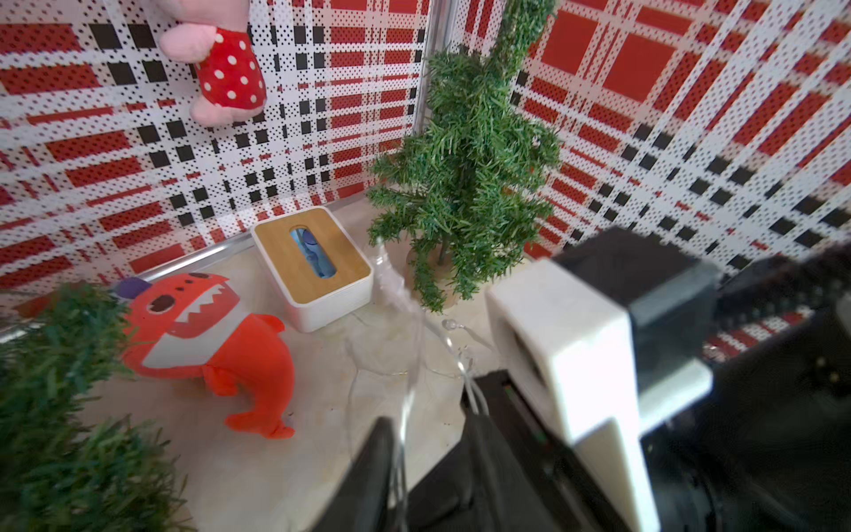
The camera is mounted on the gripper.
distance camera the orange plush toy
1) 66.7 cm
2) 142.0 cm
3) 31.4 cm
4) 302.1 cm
3
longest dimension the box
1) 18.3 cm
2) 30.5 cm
1
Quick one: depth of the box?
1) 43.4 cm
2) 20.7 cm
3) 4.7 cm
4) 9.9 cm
1
